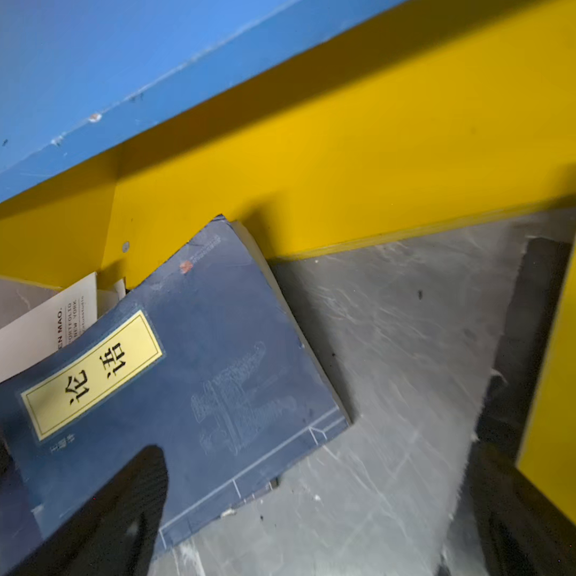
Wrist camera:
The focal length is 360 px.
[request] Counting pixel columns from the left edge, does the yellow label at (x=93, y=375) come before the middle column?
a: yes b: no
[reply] a
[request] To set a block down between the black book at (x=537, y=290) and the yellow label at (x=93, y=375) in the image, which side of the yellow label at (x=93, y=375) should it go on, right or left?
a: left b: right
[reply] b
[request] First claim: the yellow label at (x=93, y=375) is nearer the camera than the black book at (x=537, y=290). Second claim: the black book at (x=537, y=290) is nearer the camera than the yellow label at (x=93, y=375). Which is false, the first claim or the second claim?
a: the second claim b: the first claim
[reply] b
